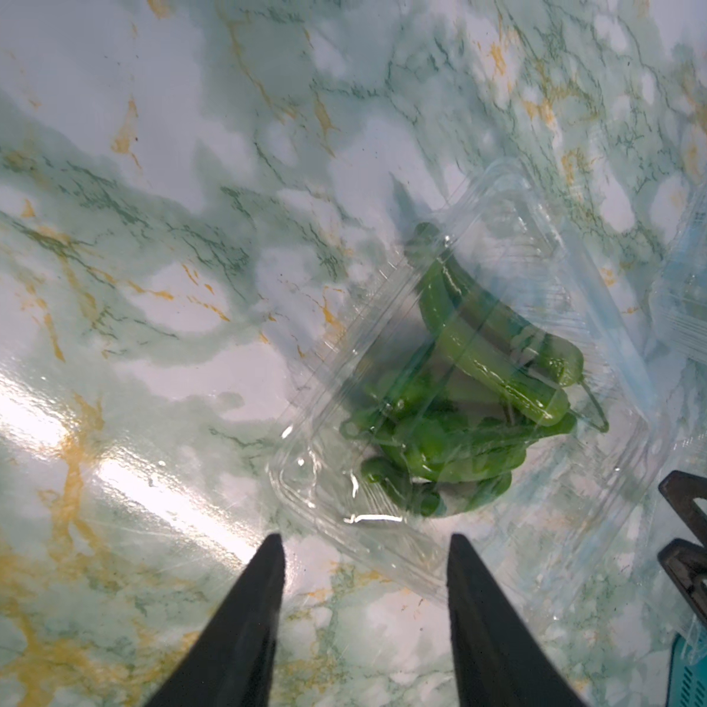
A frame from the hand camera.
am i left of the green pepper located at (534, 393)
yep
am i left of the container located at (483, 458)
yep
How much further along its pointing direction must the tool tip go to reach the level of the green pepper located at (534, 393)?
Estimated 91 millimeters.
distance from camera to the container located at (483, 458)?
Depth: 196 millimeters.
